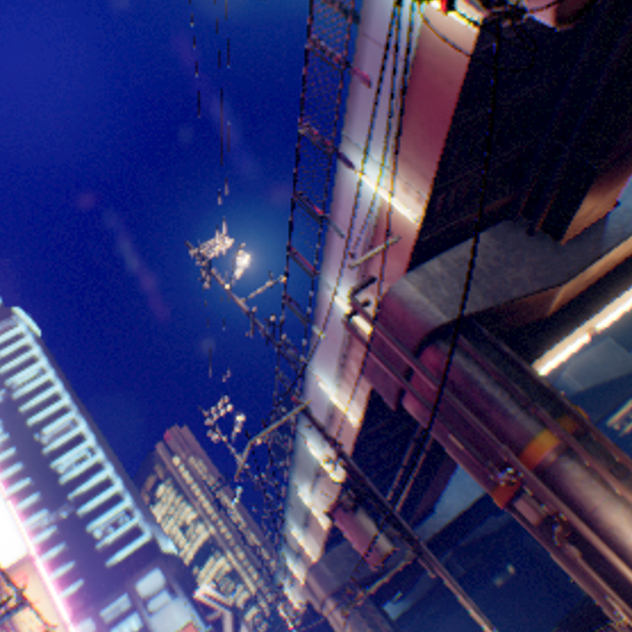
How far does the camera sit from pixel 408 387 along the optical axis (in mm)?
18615

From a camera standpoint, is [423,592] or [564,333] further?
[423,592]

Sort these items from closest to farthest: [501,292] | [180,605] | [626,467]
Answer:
1. [626,467]
2. [501,292]
3. [180,605]

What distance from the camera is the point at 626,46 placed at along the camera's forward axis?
1407cm

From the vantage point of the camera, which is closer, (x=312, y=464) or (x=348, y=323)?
(x=348, y=323)

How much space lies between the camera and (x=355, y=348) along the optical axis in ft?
72.3

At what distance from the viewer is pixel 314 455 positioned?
29.7m

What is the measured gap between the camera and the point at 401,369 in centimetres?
1871

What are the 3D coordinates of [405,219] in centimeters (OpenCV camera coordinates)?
(185, -226, 1660)

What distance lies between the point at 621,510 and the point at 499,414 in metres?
2.61

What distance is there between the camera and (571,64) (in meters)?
15.4

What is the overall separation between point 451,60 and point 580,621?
33116 mm

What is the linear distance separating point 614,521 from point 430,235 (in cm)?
644

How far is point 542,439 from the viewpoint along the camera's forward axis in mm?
16478

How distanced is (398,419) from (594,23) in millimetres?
17132

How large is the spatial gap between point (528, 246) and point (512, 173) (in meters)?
1.76

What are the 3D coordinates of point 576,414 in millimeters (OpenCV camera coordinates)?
(5008, 1768, 16578)

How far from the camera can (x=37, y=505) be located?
75.0 metres

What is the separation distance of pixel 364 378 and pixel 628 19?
1075 centimetres

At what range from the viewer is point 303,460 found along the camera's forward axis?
31.1 meters

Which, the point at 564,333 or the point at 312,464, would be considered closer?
the point at 564,333

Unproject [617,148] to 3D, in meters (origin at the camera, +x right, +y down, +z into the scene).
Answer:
(6.14, -3.69, 16.46)

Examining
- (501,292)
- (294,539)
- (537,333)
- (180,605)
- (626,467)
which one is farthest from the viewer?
(180,605)
